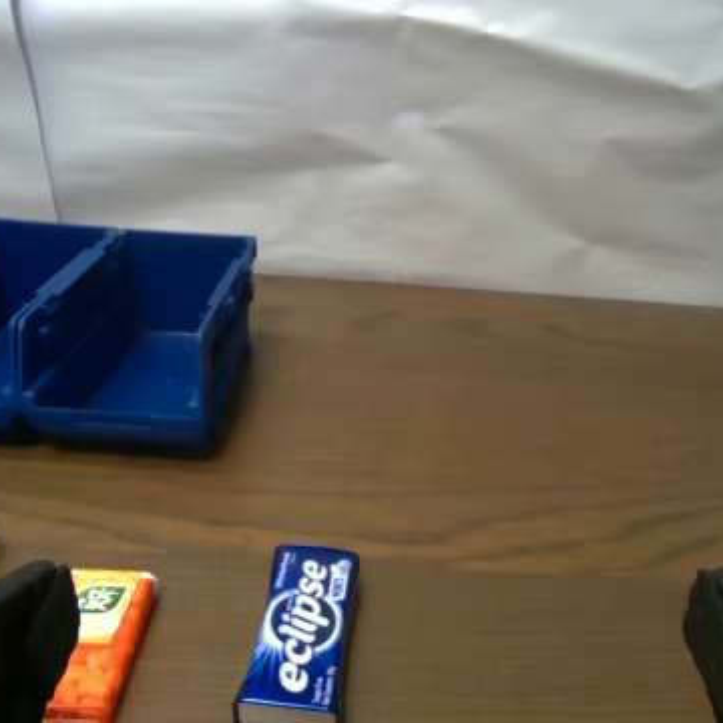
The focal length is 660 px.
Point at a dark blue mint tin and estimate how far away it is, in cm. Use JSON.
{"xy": [292, 685], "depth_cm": 23.6}
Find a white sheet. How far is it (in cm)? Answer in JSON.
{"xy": [693, 151], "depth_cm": 55.8}
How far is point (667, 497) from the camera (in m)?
0.384
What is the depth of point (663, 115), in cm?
54.1
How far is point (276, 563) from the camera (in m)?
0.286
